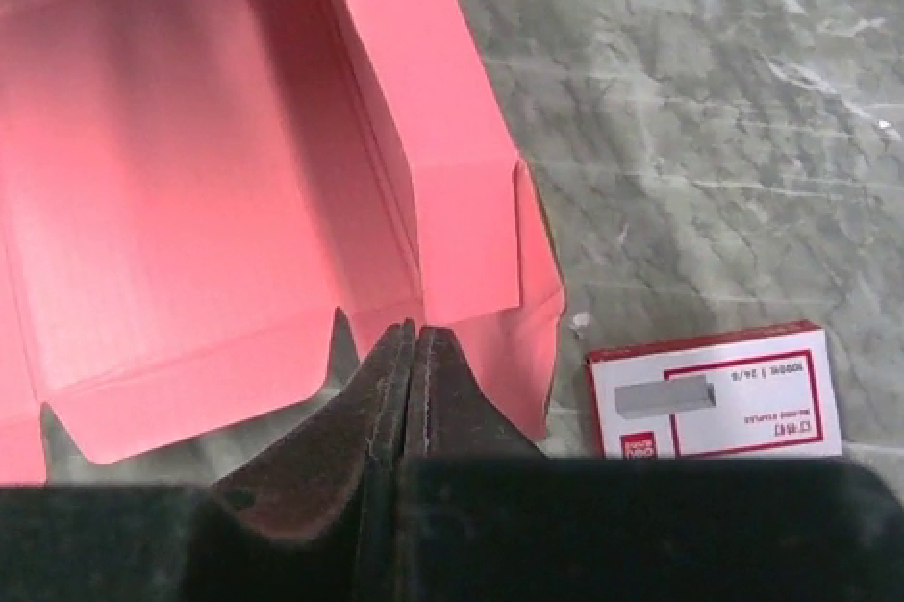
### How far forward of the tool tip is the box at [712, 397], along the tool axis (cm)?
The forward distance from the fingertips along the gripper's axis to the box at [712, 397] is 3.9 cm.

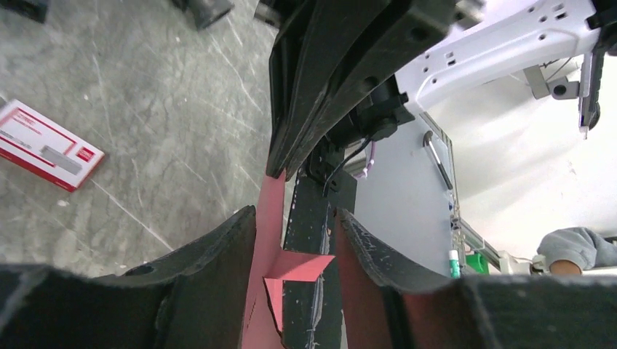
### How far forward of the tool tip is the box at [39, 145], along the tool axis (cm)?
The forward distance from the fingertips along the gripper's axis to the box at [39, 145] is 8.2 cm.

